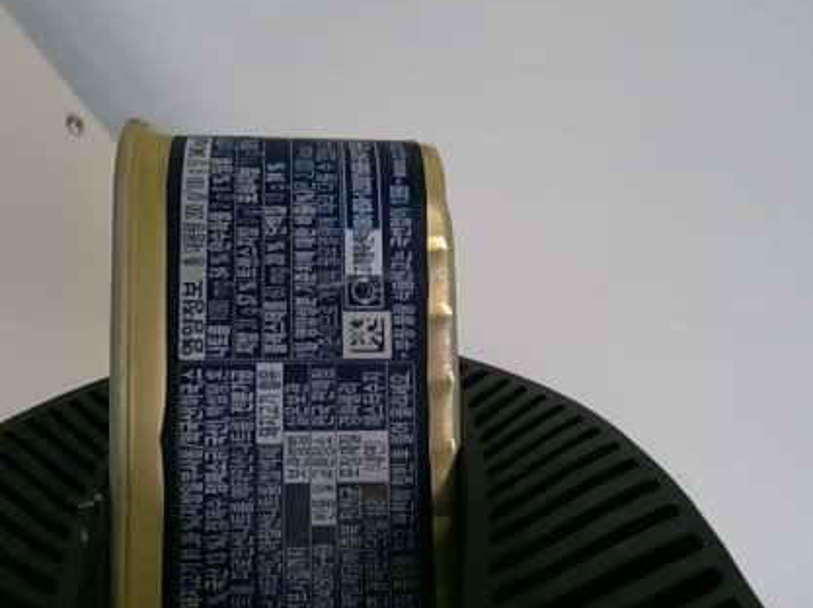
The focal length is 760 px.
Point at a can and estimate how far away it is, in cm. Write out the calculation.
Pixel: (287, 336)
Edges: (111, 433), (456, 435)
Size in the image = √((456 - 111)² + (435 - 433)²) = 345 px
Physical size ≈ 4.6 cm
Distance from the camera = focal length × physical size / size in the image = 760 × 4.6 / 345 = 10.1 cm
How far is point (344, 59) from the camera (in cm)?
53.1
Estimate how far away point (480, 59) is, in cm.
51.6
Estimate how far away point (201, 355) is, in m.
0.101
